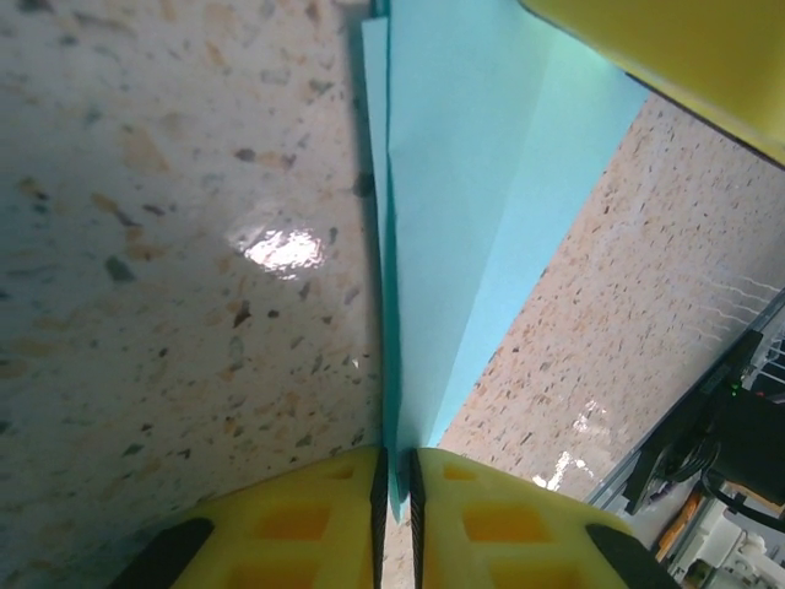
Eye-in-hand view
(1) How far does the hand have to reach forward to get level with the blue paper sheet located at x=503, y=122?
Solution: 0.012 m
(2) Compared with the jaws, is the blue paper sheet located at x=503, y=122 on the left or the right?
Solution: Right
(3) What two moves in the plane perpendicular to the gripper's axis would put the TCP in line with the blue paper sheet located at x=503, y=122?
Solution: Right by 0.016 m; up by 0.063 m
